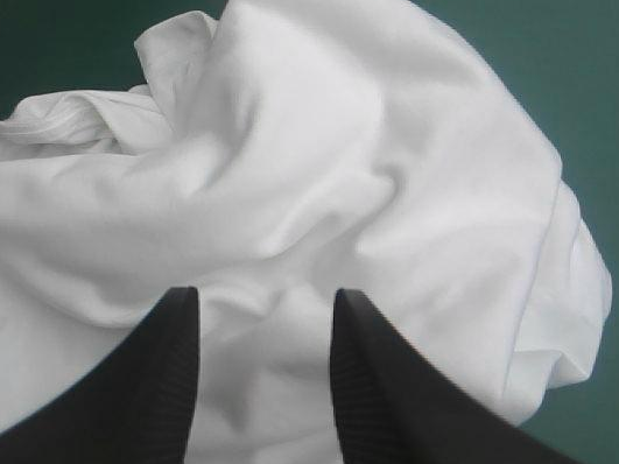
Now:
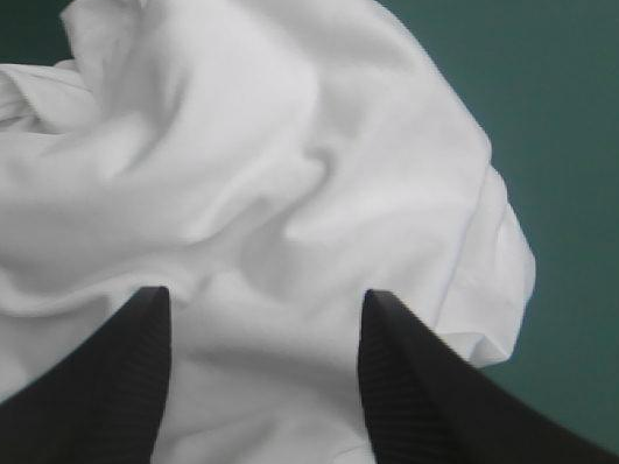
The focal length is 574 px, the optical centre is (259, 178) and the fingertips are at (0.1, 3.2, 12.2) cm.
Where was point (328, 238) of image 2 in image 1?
[400, 254]
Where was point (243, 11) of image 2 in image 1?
[307, 33]
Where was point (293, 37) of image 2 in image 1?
[357, 57]
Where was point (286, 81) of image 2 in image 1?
[352, 100]
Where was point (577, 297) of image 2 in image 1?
out of view
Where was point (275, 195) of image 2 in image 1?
[345, 211]
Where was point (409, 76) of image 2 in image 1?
[476, 93]
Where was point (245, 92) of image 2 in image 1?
[313, 112]
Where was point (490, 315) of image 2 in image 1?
[567, 332]
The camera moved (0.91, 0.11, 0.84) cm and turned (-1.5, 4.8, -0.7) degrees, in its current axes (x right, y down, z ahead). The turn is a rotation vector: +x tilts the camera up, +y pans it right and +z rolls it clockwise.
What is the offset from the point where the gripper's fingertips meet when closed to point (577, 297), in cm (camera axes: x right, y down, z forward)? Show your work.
Same point in image 1: out of view, so can't triangulate
Estimated depth ≈ 27.6 cm
Right of the camera ≈ 15.1 cm
Down from the camera ≈ 5.7 cm
From the fingertips = (right, down, depth) - fingertips = (15.1, 5.7, 27.6) - (0.1, 3.2, 12.2) = (15.0, 2.5, 15.4) cm
Between the fingers? no
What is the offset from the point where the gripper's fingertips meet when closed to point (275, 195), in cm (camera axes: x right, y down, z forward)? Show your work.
Same point in image 1: (345, 211)
Lens distortion: small
Without the rotation = (345, 211) rotated by (1.5, -4.8, 0.7) degrees = (296, 196)
Shift in x = 296 - 275 = 21 px
Pixels from centre = 296 - 259 = 37 px
Depth = (focal length * move right - pixels from centre * move ahead) / shift = (574 * 0.91 - 37 * 0.84) / 21 = (522.34 - 31.08) / 21 = 491.26 / 21 = 23.4 cm
Right of the camera = (x - centre x) * depth / focal length = (275 - 259) * 23.4 / 574 = 0.7 cm
Down from the camera = (y - centre y) * depth / focal length = (195 - 178) * 23.4 / 574 = 0.7 cm
From the fingertips = (right, down, depth) - fingertips = (0.7, 0.7, 23.4) - (0.1, 3.2, 12.2) = (0.6, -2.5, 11.2) cm
Between the fingers? no
